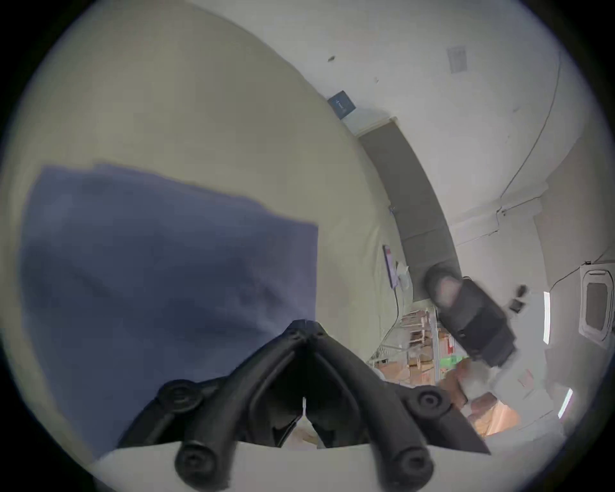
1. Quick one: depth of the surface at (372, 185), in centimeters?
75.4
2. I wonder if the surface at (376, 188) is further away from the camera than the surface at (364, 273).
Yes
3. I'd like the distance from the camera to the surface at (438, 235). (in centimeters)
76.3
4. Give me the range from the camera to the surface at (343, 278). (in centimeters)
30.8
